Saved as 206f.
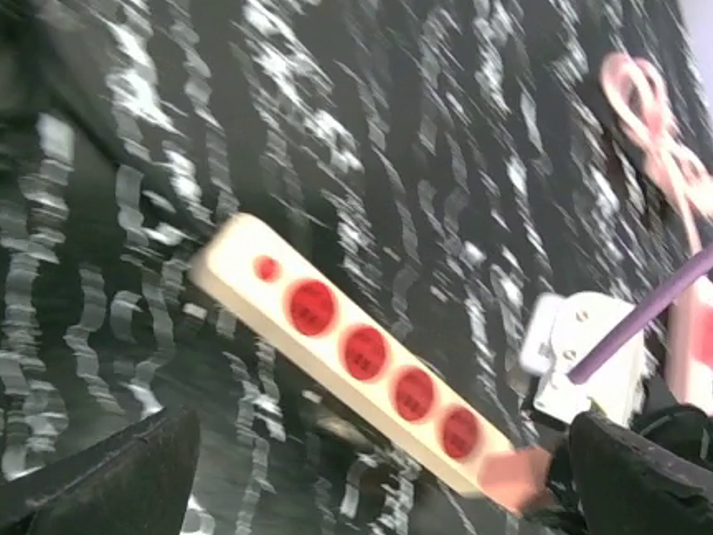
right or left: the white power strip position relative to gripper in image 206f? left
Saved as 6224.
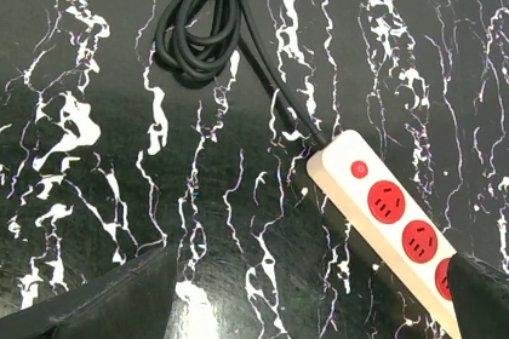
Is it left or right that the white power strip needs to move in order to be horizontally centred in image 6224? left
